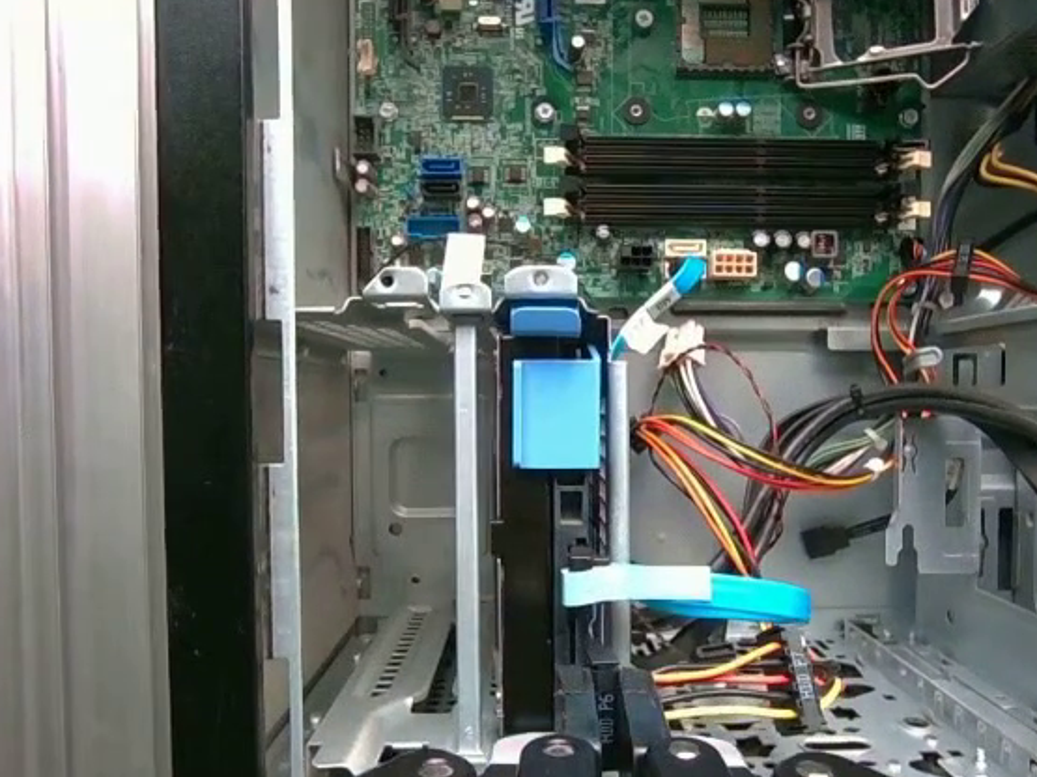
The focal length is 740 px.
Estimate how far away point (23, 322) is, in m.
0.327
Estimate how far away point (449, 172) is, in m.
0.306
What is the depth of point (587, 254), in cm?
31.5
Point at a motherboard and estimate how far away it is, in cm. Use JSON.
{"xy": [608, 118], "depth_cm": 31.5}
